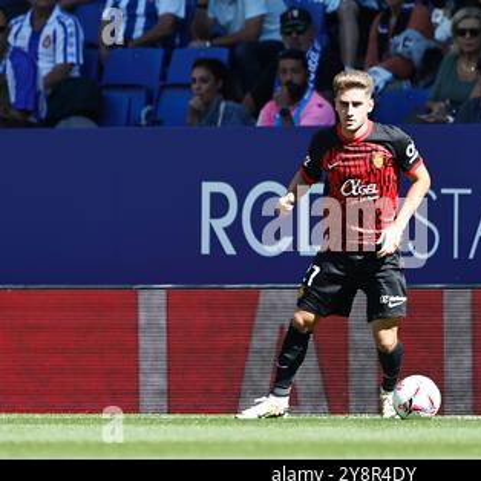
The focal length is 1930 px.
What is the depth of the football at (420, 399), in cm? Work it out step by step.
Edges: (393, 396), (441, 396)
Physical span: about 29.8 cm
Span in pixels = 441 - 393 = 48 px
Depth = focal length * physical span / span in pixels = 1930 * 29.8 / 48 = 1198.2 cm
